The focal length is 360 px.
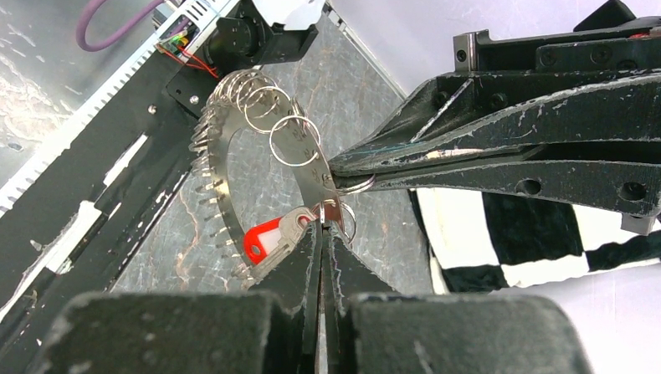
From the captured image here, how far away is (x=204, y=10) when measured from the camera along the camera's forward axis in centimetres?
49.2

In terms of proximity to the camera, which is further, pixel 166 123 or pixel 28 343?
pixel 166 123

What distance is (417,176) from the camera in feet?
0.494

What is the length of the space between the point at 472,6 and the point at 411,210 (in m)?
0.383

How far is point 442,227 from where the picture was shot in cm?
68.3

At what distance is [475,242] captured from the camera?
2.126ft

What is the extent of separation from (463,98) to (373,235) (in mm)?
480

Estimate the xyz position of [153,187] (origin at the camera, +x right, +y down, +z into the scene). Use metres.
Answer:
(-0.204, 0.000, 0.413)

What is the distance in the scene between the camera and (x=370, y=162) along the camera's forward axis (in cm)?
15.1

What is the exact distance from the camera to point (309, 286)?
0.082 m

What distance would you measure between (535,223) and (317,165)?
56.3cm

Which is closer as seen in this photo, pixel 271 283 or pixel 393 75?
pixel 271 283

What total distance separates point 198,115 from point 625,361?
2.654ft

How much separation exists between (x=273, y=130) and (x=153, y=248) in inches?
12.18

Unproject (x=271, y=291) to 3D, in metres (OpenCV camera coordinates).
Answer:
(-0.013, 0.022, 0.077)

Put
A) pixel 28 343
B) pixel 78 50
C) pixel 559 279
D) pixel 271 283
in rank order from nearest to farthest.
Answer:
pixel 271 283 → pixel 28 343 → pixel 78 50 → pixel 559 279

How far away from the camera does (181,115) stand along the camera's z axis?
1.459ft

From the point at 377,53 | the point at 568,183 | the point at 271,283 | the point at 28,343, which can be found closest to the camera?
the point at 271,283

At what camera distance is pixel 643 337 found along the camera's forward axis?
637 millimetres

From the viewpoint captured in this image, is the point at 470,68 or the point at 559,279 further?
the point at 559,279

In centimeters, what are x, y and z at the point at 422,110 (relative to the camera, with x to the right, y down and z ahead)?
(4.6, -3.9, 18.4)

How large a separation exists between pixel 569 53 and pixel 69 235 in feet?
1.395

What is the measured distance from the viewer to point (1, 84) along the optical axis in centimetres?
33.9
